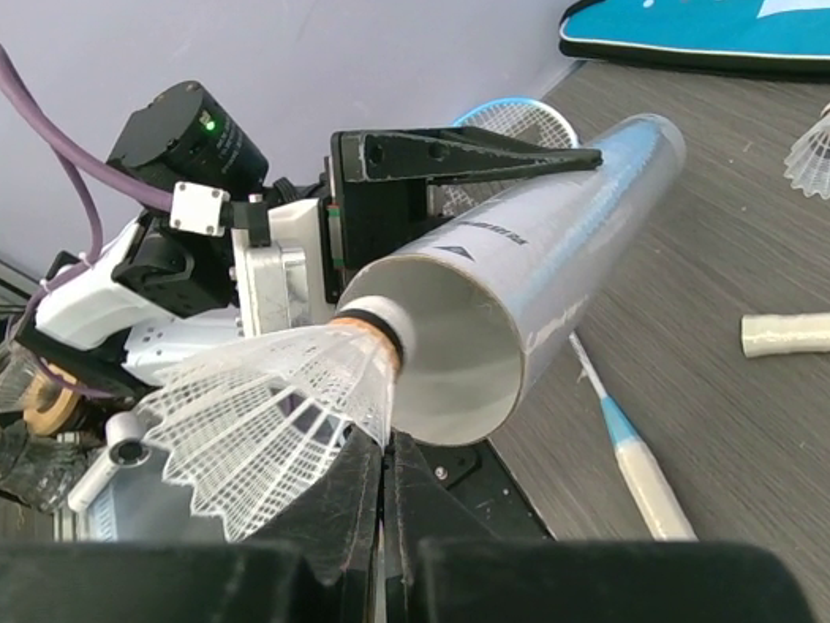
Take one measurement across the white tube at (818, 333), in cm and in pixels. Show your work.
Actual span ≈ 2.6 cm
Edge pixels: (818, 314), (819, 352)
Apparent span = √((819 - 818)² + (352 - 314)²) = 38 px
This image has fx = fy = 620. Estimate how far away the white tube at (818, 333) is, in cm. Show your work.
Distance = focal length · actual span / apparent span = 620 · 2.6 / 38 = 42.4 cm
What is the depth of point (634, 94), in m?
0.632
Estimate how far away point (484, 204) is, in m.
0.248
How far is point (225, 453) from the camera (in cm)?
14.3
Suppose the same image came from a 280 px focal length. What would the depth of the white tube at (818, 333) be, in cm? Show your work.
Distance = focal length · actual span / apparent span = 280 · 2.6 / 38 = 19.2 cm
